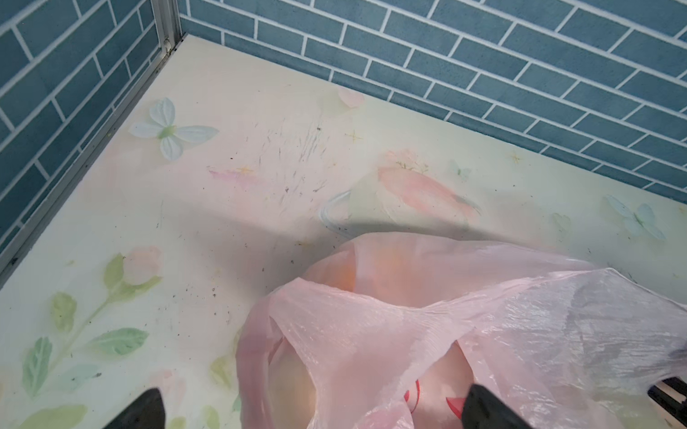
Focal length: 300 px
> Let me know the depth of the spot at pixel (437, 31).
~54.1 cm
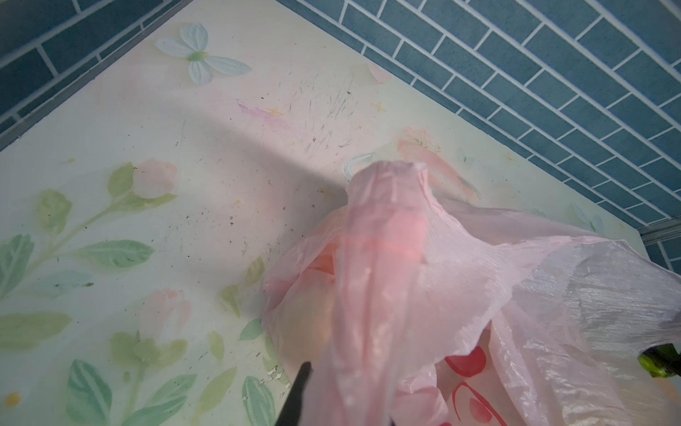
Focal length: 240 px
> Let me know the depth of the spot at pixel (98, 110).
~26.0 cm
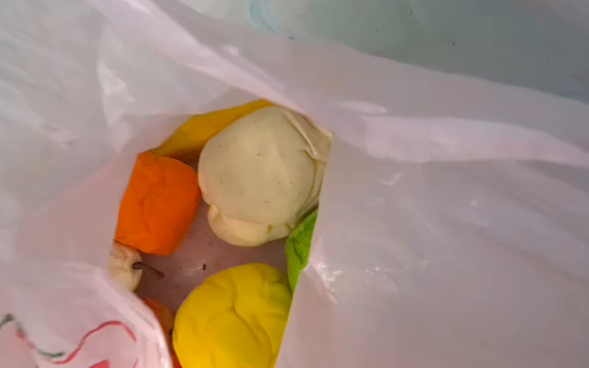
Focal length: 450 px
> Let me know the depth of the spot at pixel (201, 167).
~23.1 cm
